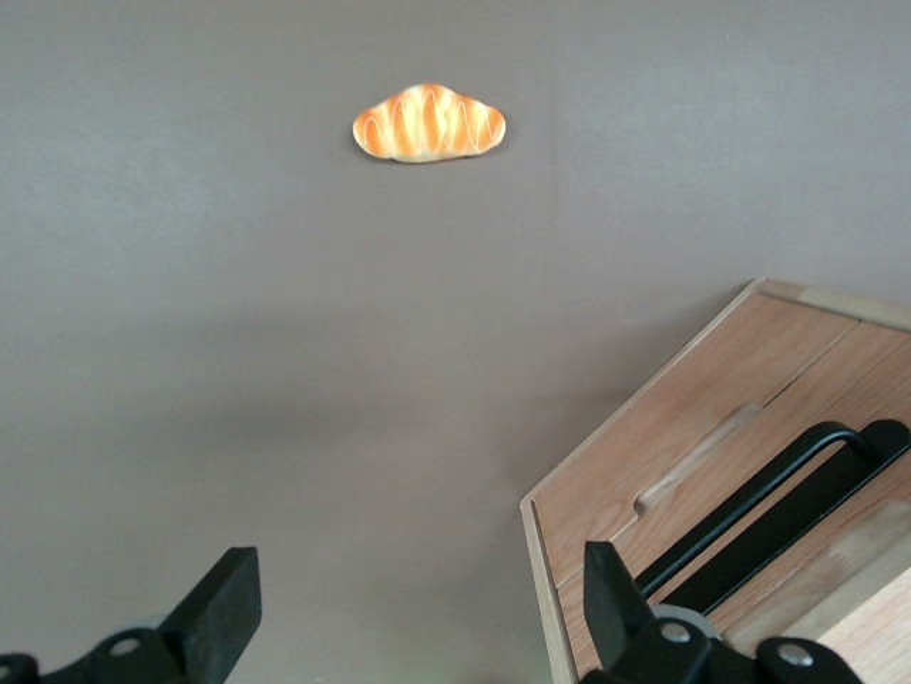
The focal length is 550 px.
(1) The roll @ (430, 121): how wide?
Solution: roughly 0.064 m
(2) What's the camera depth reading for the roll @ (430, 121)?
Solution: roughly 0.476 m
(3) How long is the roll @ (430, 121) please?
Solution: roughly 0.133 m
